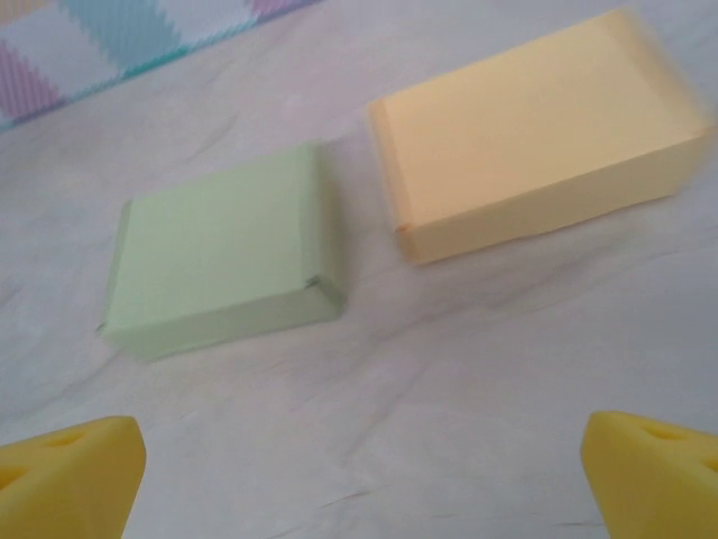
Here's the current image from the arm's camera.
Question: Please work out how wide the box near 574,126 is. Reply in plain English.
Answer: To fit around the box near 574,126, the fingers should spread 108 millimeters.

